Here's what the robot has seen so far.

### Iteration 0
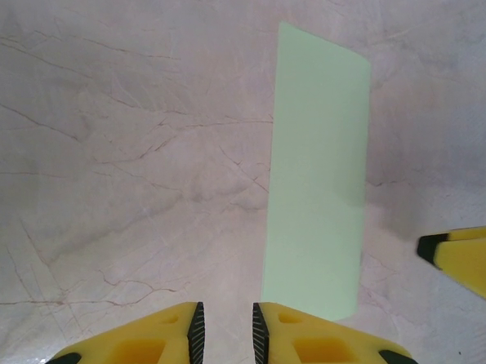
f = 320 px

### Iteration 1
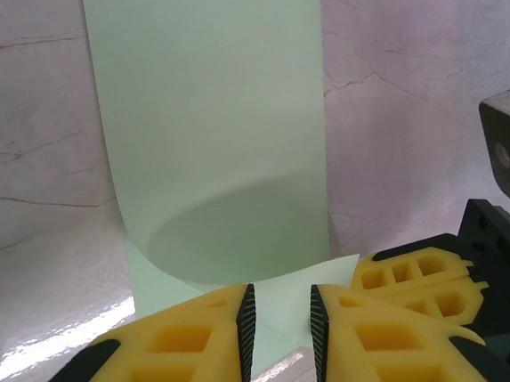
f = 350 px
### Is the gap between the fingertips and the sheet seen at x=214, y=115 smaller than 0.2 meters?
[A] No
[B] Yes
B

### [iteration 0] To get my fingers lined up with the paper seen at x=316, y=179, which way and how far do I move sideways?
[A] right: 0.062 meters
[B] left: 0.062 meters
A

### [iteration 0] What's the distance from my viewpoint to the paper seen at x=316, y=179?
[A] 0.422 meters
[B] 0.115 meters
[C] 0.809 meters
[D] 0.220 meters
D

